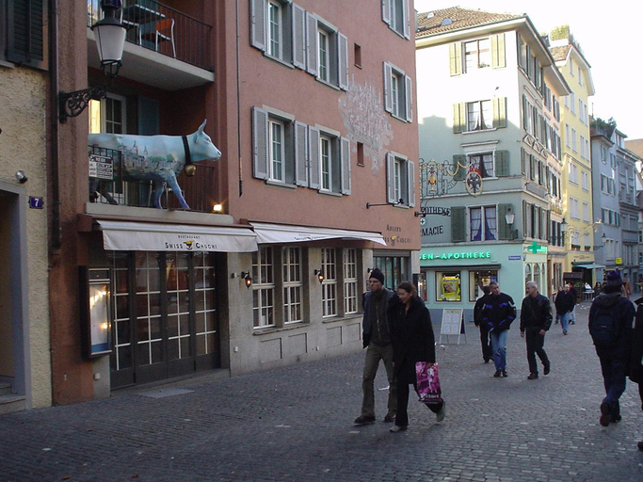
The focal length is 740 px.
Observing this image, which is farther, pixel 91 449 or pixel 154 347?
pixel 154 347

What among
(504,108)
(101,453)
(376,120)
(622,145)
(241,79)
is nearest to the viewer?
(101,453)

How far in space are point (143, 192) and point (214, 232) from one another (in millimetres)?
1915

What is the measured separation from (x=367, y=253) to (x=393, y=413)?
455 inches

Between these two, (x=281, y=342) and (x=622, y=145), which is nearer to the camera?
(x=281, y=342)

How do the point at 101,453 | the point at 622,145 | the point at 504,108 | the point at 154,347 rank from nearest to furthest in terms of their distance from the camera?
the point at 101,453
the point at 154,347
the point at 504,108
the point at 622,145

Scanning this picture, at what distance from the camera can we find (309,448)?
7.79 m

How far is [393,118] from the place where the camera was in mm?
22570

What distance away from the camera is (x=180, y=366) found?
516 inches

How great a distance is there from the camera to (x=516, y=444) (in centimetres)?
768

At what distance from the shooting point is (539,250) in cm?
3921

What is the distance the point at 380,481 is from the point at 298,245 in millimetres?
10915

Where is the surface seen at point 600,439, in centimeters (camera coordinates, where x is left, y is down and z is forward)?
(-301, 214, 791)

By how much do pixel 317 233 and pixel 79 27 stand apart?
7.06 meters

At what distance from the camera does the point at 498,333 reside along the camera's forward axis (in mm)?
13399

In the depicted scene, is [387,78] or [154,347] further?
[387,78]

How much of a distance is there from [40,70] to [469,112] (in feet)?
98.5

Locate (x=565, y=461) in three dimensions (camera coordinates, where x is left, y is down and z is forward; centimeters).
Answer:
(-231, 209, 694)

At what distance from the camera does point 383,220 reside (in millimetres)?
21609

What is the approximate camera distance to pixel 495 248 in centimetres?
3630

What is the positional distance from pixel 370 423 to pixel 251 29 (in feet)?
31.0

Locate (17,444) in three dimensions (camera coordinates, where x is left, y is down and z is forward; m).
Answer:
(3.30, 2.21, 8.05)

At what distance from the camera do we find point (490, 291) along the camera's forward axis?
1406cm
